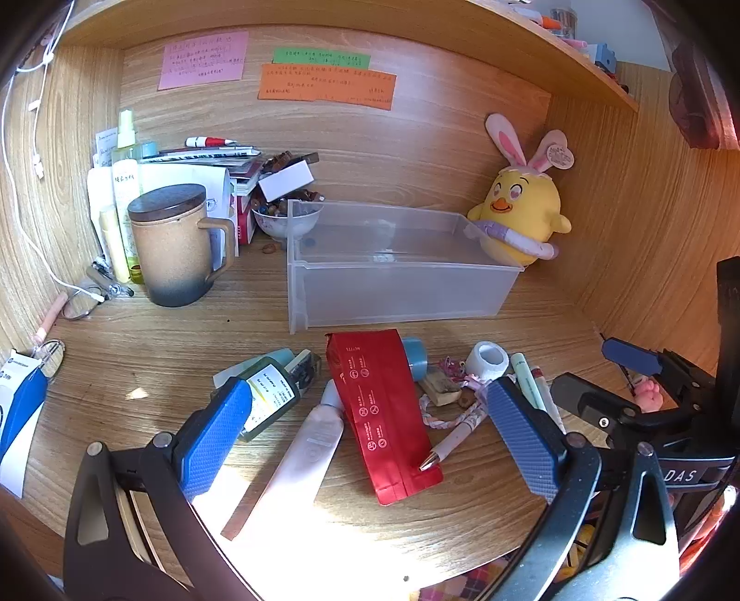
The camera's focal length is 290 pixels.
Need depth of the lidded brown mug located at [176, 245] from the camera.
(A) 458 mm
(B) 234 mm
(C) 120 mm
(B) 234 mm
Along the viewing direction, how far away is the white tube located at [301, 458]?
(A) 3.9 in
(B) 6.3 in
(B) 6.3 in
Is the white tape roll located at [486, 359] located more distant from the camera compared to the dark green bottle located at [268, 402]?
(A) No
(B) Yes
(B) Yes
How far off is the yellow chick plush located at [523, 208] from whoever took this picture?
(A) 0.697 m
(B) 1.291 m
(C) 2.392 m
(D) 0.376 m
(D) 0.376 m
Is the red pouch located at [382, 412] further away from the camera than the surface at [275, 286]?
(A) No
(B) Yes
(A) No
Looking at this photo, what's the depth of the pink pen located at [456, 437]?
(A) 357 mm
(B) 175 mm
(B) 175 mm
